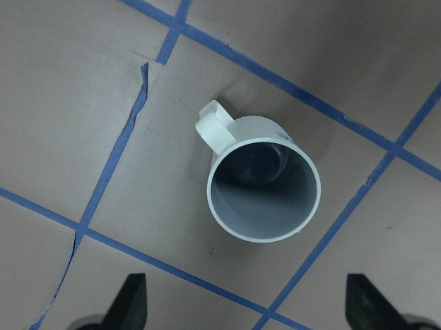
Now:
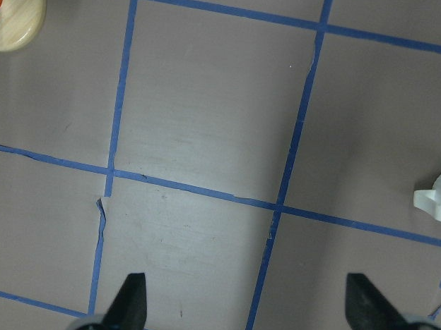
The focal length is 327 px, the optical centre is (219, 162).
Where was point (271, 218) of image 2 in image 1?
[377, 160]
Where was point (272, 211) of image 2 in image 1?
[382, 152]
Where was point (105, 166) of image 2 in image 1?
[172, 13]
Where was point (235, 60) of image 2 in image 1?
out of view
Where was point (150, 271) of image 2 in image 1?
[188, 186]
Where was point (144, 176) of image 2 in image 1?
[228, 48]
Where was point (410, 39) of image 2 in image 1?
out of view
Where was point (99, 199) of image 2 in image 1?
[146, 64]
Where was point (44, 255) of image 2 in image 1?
[33, 125]
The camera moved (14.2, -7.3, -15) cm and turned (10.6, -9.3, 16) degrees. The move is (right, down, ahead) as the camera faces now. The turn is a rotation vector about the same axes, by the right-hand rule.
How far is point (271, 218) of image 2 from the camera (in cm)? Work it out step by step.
Same point in image 1: (377, 160)
Lens distortion: small
Corrected for the turn = (377, 160) rotated by (-10.6, 9.3, -16) degrees = (450, 167)
Shift in x = 450 - 271 = 179 px
Pixels from centre = 450 - 219 = 231 px
Depth = (focal length * move right - pixels from centre * move ahead) / shift = (327 * 14.2 - 231 * (-15)) / 179 = (4643.4 - (-3465)) / 179 = 8108.4 / 179 = 45.3 cm
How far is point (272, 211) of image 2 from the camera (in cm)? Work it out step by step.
Same point in image 1: (382, 152)
Lens distortion: small
Corrected for the turn = (382, 152) rotated by (-10.6, 9.3, -16) degrees = (452, 157)
Shift in x = 452 - 272 = 180 px
Pixels from centre = 452 - 219 = 233 px
Depth = (focal length * move right - pixels from centre * move ahead) / shift = (327 * 14.2 - 233 * (-15)) / 180 = (4643.4 - (-3495)) / 180 = 8138.4 / 180 = 45.2 cm
